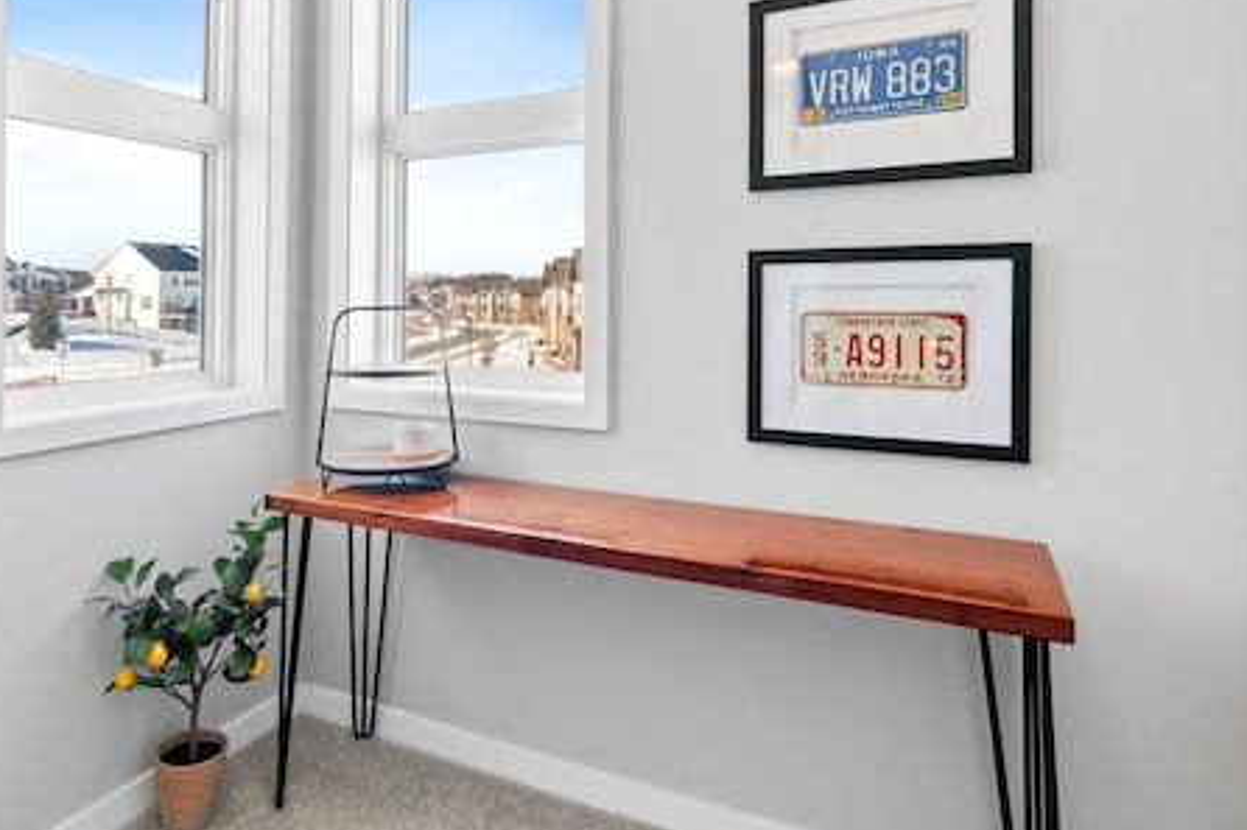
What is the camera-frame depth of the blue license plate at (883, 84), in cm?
156.2
